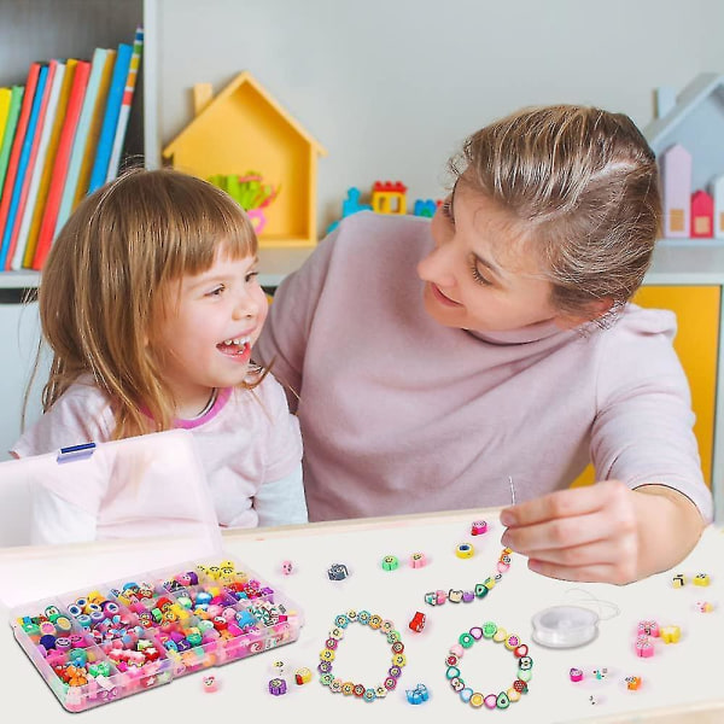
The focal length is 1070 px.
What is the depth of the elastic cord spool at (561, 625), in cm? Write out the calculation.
Edges: (531, 627), (598, 627)
True span ≈ 4.8 cm
Apparent span = 598 − 531 = 67 px
Depth = focal length × true span ÷ apparent span = 1070 × 4.8 ÷ 67 = 76.7 cm
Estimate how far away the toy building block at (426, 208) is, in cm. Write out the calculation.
Edges: (412, 208), (437, 208)
True span ≈ 5.5 cm
Apparent span = 437 − 412 = 25 px
Depth = focal length × true span ÷ apparent span = 1070 × 5.5 ÷ 25 = 235.4 cm
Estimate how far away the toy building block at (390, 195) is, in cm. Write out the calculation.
Edges: (370, 197), (406, 197)
True span ≈ 8.1 cm
Apparent span = 406 − 370 = 36 px
Depth = focal length × true span ÷ apparent span = 1070 × 8.1 ÷ 36 = 240.8 cm
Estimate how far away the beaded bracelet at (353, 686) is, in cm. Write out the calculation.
Edges: (366, 610), (366, 702)
True span ≈ 6.2 cm
Apparent span = 702 − 610 = 92 px
Depth = focal length × true span ÷ apparent span = 1070 × 6.2 ÷ 92 = 72.1 cm
